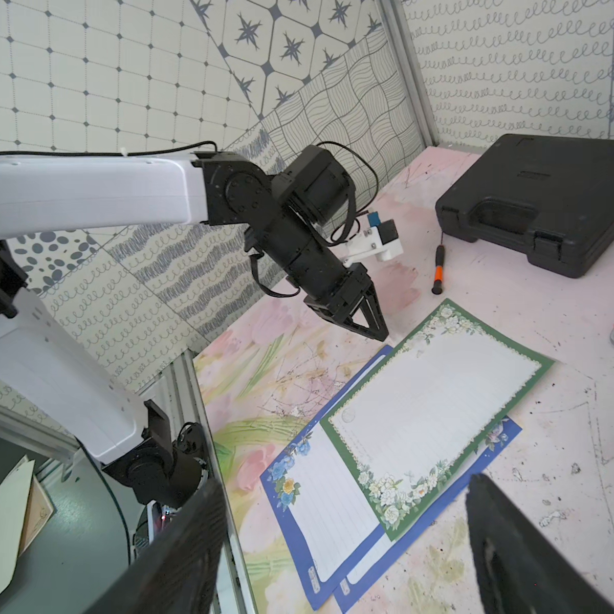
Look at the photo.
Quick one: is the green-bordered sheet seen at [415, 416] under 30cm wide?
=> Yes.
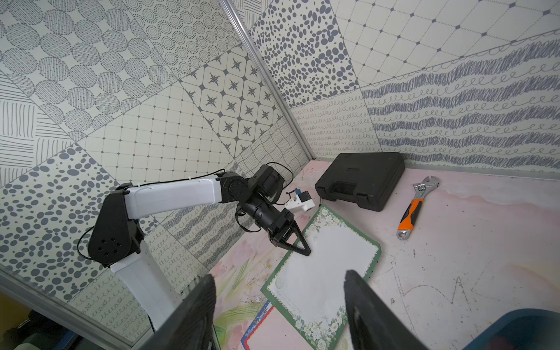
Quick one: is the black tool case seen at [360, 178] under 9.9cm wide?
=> No.
